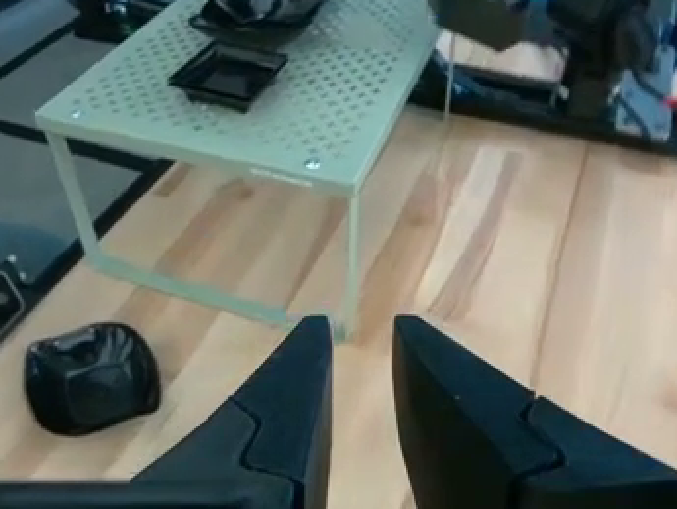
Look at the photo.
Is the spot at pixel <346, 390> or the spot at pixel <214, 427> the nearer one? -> spot at pixel <214, 427>
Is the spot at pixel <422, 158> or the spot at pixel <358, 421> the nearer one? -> spot at pixel <358, 421>
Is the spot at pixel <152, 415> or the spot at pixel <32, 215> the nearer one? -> spot at pixel <152, 415>
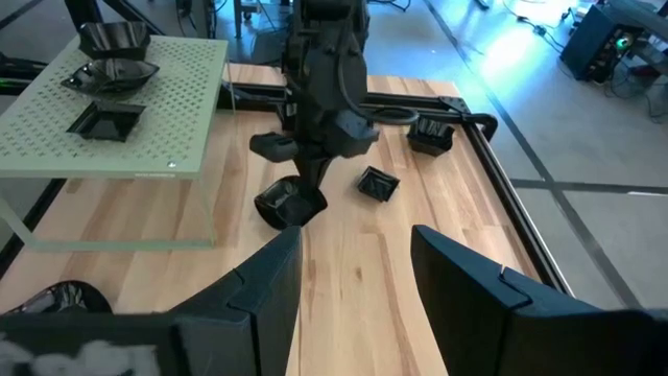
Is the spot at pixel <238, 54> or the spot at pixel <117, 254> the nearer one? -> spot at pixel <117, 254>
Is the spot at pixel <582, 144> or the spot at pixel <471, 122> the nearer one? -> spot at pixel <471, 122>
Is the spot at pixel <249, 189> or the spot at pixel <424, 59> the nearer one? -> spot at pixel <249, 189>
